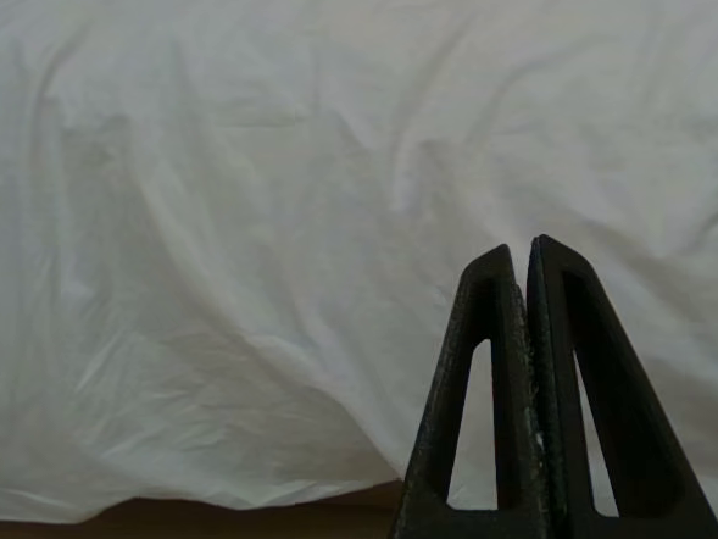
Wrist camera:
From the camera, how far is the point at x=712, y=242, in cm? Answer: 52.1 cm.
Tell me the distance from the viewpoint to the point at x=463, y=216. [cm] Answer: 56.3 cm.
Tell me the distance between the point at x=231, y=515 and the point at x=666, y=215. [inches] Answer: 25.8 in.
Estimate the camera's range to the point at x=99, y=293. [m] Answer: 0.676 m.
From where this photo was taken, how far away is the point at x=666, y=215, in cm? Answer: 52.6 cm.
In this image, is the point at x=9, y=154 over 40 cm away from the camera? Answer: Yes.
